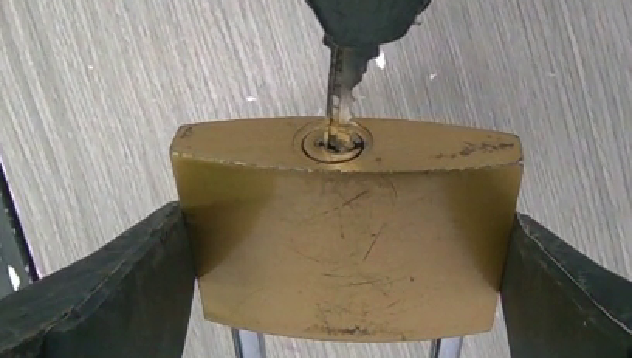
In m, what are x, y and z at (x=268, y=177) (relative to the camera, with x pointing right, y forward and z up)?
(-0.009, 0.125, 0.000)

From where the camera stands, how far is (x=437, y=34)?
12.16 inches

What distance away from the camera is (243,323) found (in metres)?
0.156

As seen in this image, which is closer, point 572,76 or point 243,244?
point 243,244

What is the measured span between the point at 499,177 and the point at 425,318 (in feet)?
0.127

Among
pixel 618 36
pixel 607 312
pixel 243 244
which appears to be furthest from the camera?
pixel 618 36

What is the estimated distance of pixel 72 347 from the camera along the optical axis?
8.5 centimetres

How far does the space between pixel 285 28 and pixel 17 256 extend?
6.94 inches

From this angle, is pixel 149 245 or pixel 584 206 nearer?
pixel 149 245

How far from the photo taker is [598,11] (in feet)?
0.986

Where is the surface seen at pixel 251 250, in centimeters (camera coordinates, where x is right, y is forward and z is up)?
(-1.3, 13.9, -1.4)

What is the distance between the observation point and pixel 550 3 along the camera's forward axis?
0.990 ft

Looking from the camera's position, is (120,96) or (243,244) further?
(120,96)

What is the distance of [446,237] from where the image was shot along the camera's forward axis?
13.1 cm

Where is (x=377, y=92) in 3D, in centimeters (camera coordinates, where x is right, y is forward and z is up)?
(3.0, 31.6, 4.1)

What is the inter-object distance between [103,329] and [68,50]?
261 millimetres

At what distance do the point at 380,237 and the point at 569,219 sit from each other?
0.715 feet

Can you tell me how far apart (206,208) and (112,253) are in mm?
25

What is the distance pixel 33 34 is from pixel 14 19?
1.1 centimetres

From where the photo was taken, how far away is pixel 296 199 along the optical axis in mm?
127

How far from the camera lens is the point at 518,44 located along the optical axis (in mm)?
307

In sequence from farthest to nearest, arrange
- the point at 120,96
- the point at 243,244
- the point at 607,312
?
the point at 120,96 → the point at 243,244 → the point at 607,312

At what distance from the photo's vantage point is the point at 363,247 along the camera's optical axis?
0.437 feet
